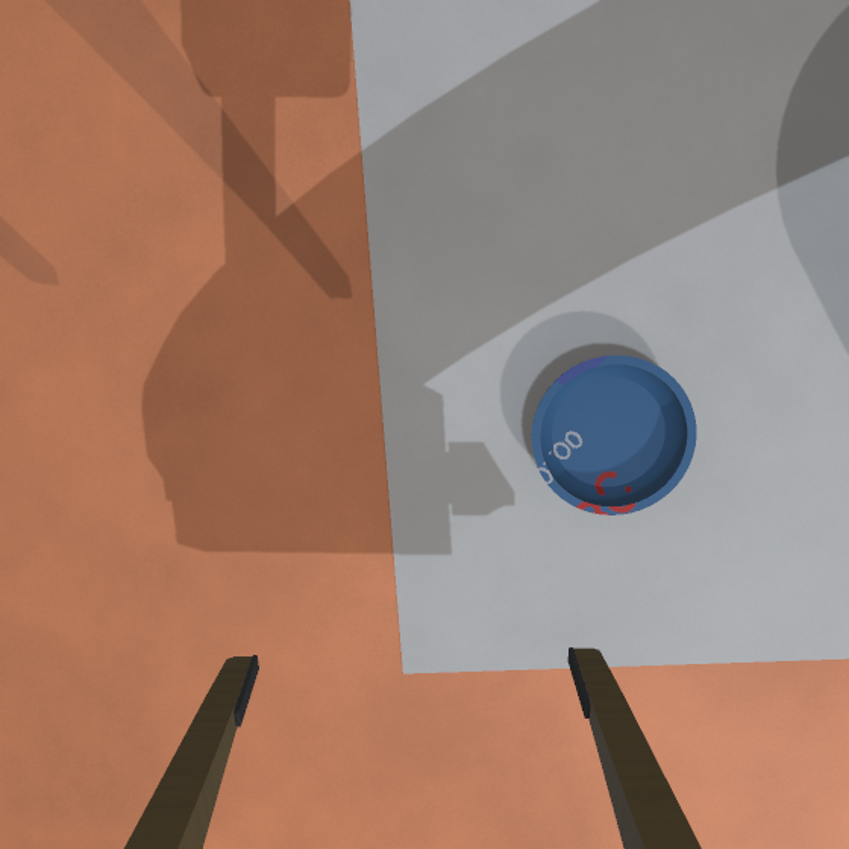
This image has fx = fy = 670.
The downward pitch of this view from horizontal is 80 deg.
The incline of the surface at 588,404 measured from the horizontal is 0 deg.
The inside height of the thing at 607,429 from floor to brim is 8 mm.
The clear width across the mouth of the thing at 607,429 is 45 mm.
